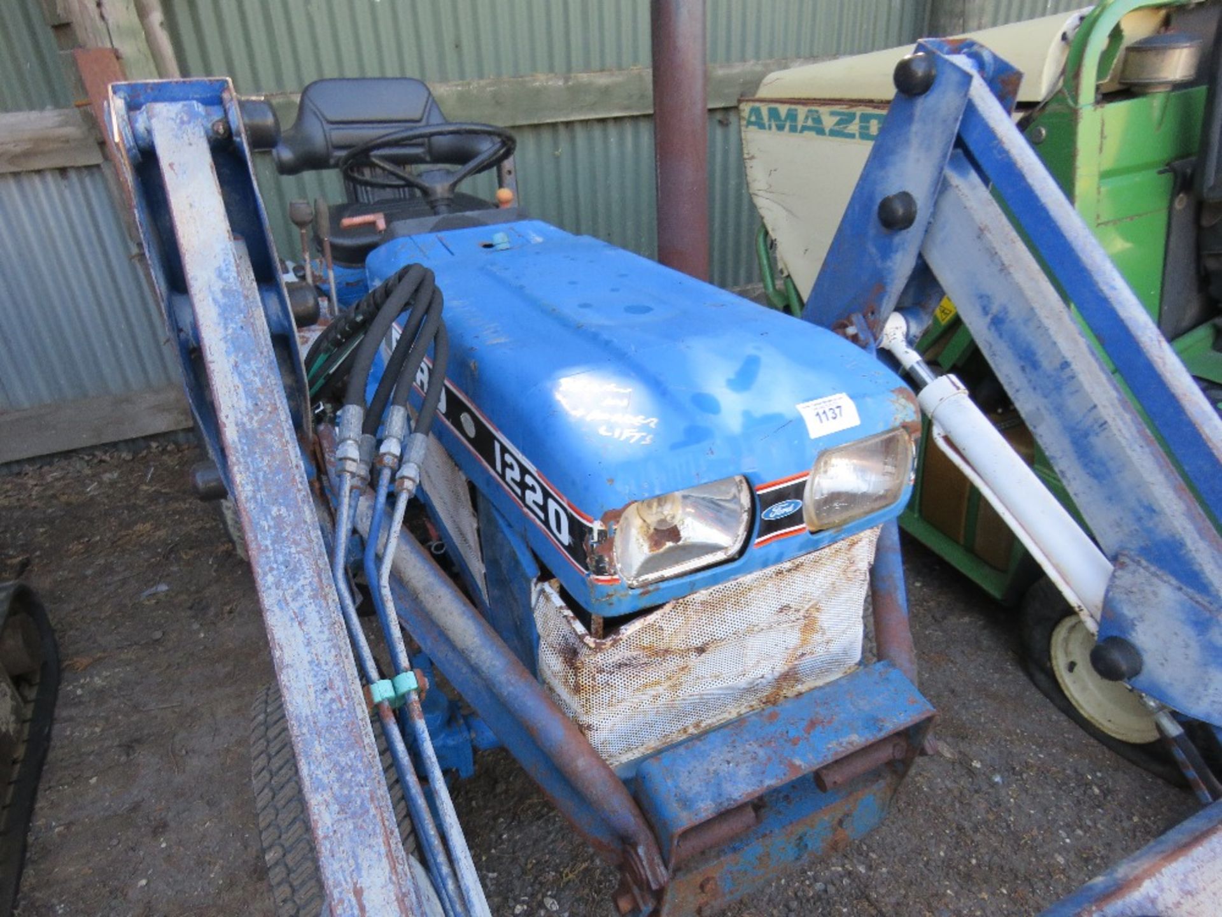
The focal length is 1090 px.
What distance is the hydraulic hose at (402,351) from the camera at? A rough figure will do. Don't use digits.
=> Five feet
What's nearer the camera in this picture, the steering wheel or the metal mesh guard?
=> The metal mesh guard
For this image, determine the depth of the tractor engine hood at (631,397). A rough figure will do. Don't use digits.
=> Five feet
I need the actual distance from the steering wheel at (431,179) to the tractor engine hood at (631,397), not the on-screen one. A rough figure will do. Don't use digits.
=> Four feet
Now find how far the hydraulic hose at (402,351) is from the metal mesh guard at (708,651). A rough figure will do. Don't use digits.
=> Two feet
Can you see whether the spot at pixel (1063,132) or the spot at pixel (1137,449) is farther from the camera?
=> The spot at pixel (1063,132)
